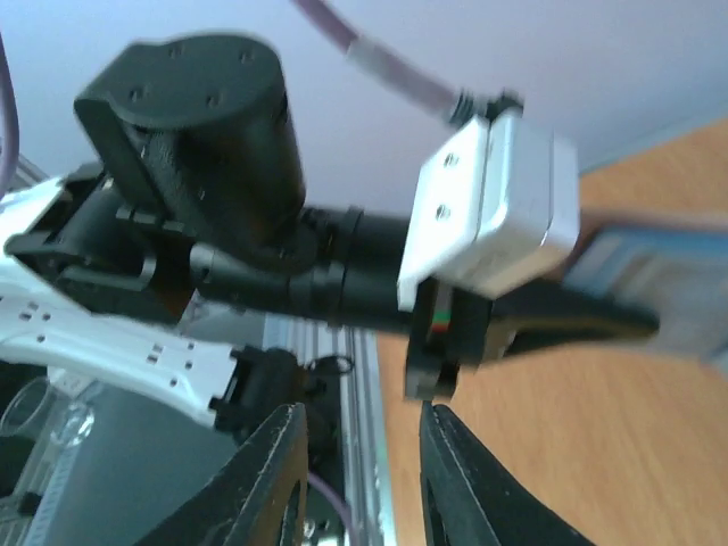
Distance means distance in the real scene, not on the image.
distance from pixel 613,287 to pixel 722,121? about 19.0 in
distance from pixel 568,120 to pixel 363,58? about 21.0 in
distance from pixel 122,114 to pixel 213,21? about 15.7 in
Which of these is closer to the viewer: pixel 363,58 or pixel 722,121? pixel 363,58
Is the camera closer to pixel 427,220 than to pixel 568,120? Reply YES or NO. YES
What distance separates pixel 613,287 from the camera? about 6.7 in
